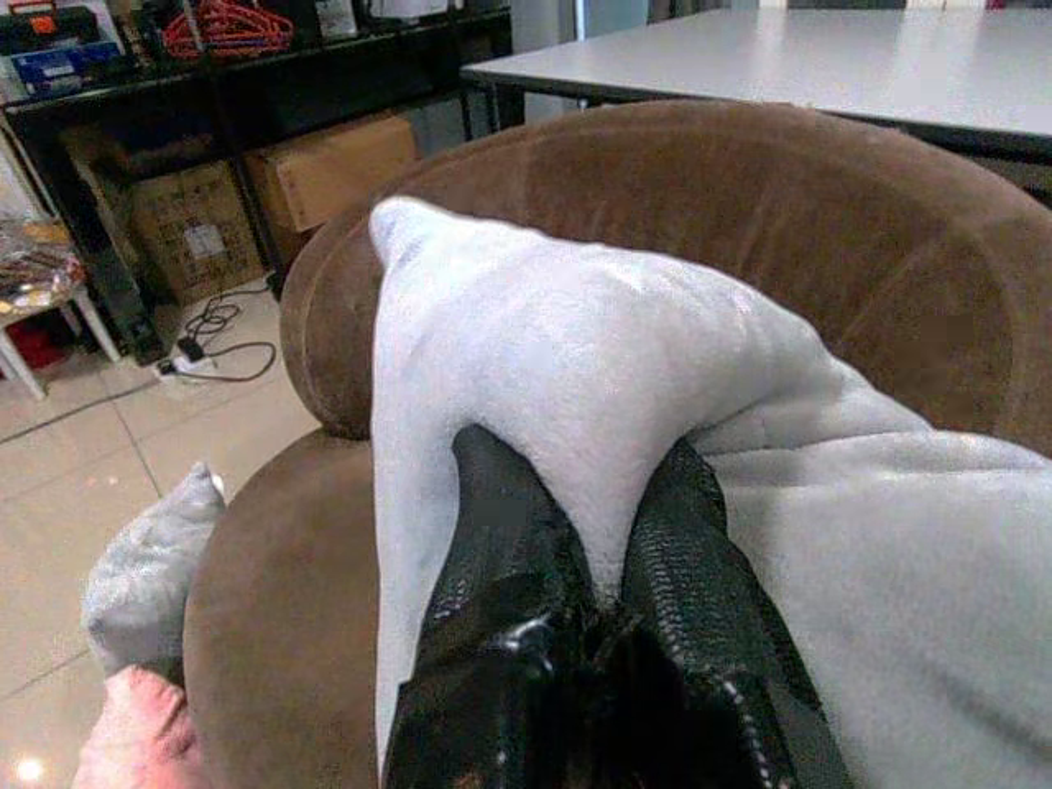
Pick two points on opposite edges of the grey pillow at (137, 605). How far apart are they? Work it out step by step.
Physical size ~ 22.0 cm
Opposite edges: (119, 669), (171, 492)
Apparent size = sqrt((171 - 119)**2 + (669 - 492)**2) = 184 px
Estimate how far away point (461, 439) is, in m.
0.09
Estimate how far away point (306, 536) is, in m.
0.71
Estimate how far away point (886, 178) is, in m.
0.56
